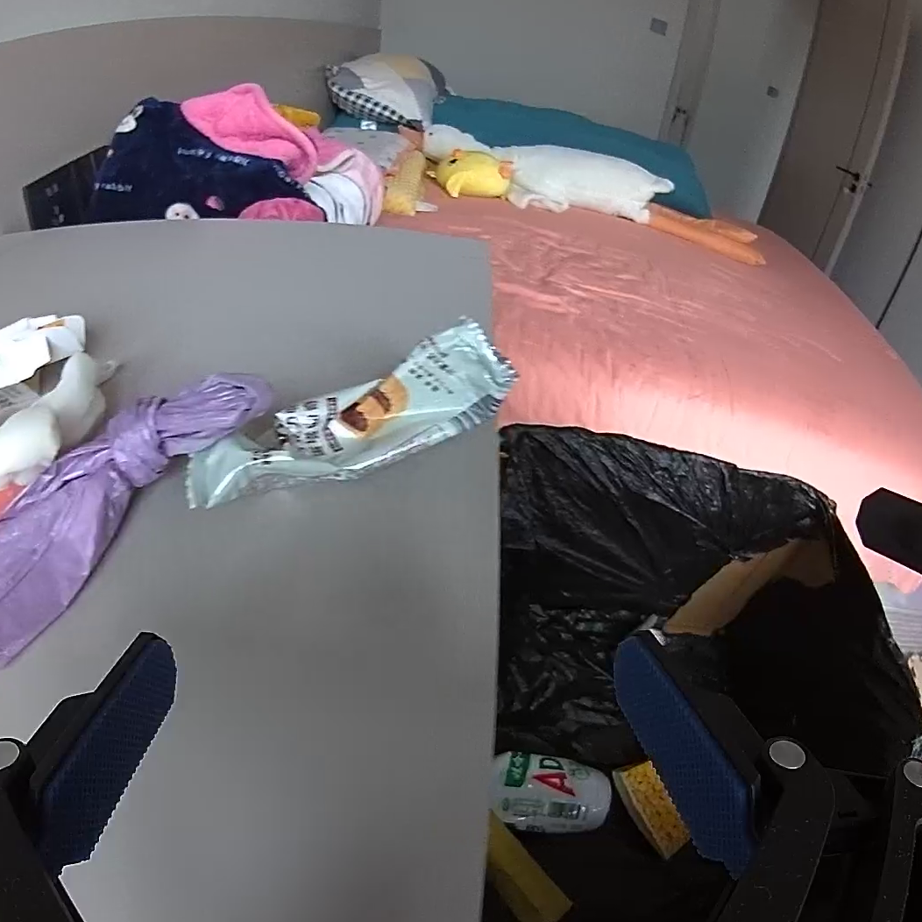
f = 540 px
**In the image, to move the snack wrapper to the purple bag at <12, 580>, is the direction down or up?
A. down B. up**
A. down

**Would the purple bag at <12, 580> need to be nudged right or left to be horizontally centred in the image?
A. left B. right**
B. right

**If the snack wrapper stays put, which way does the purple bag at <12, 580> go to reach it, right or left?
A. left B. right**
B. right

**Quick one: the snack wrapper wider than 20 millimeters?
A. Yes B. No**
A. Yes

